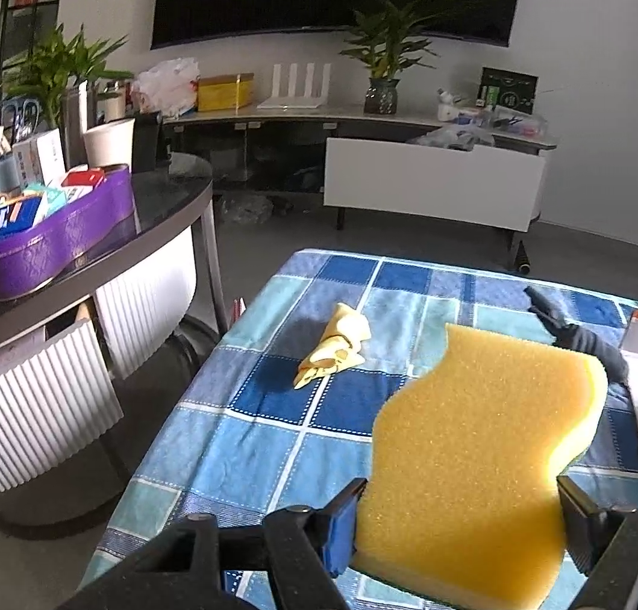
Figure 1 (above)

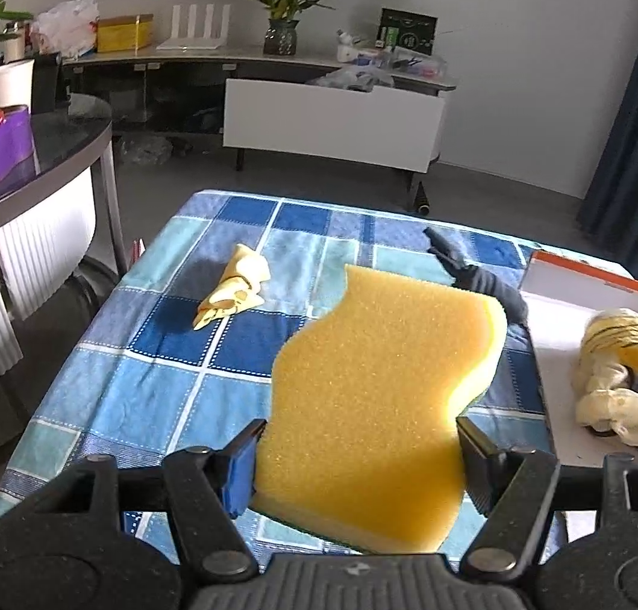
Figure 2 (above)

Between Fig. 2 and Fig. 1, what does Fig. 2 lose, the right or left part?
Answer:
left
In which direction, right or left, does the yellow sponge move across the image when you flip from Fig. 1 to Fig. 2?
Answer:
left
